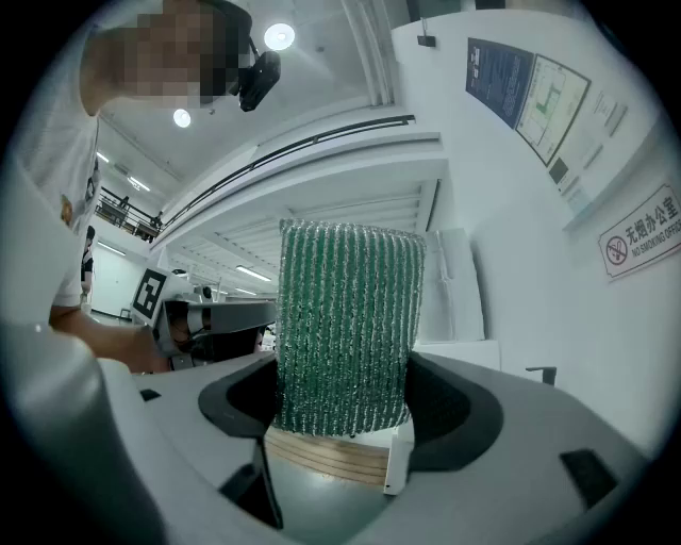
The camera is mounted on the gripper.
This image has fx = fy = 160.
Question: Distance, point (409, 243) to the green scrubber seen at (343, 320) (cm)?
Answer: About 6.5 cm

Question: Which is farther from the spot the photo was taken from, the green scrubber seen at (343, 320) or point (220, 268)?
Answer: Point (220, 268)

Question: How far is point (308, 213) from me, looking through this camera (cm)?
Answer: About 222.1 cm

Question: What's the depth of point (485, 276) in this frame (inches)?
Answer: About 28.6 in

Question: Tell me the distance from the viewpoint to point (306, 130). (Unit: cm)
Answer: About 237.9 cm

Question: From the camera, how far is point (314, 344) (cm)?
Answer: About 9.1 cm

